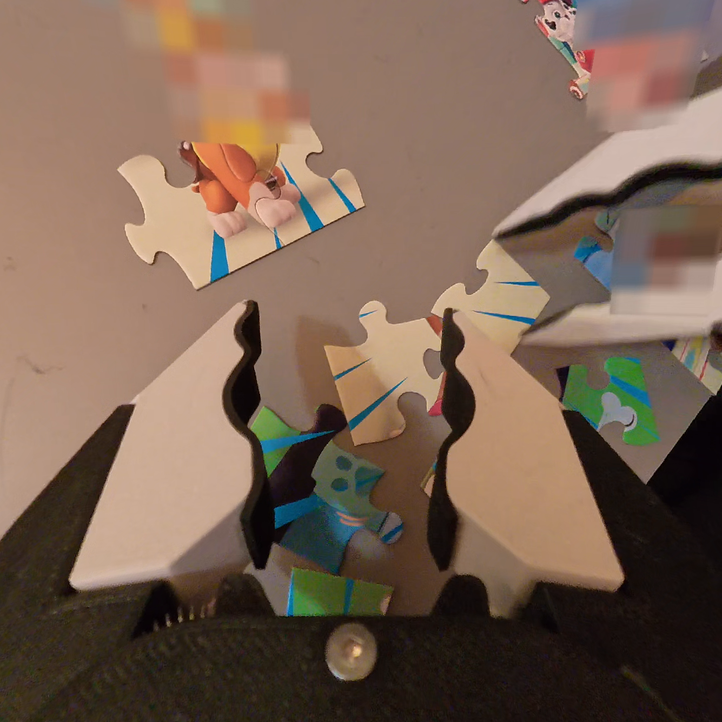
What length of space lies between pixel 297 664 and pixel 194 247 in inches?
6.46

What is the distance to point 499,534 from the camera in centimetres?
6.8

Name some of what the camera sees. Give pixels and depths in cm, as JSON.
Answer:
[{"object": "orange pup", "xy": [233, 218], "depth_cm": 18.6}]

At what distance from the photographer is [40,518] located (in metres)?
0.069

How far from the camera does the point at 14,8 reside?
17.4 cm

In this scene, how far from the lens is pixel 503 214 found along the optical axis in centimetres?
23.2

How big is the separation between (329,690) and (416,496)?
14.5 centimetres

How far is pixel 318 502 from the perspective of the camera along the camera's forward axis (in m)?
0.175

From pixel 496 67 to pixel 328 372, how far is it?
209 millimetres

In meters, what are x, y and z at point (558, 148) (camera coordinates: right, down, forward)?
(0.116, -0.125, 0.255)

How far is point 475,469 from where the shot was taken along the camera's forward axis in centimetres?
7.9

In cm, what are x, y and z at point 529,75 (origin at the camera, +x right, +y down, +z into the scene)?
(10.1, -17.1, 25.9)

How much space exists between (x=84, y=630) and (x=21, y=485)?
120 mm

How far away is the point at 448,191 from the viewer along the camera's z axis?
0.225 meters

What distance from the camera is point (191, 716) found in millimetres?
46
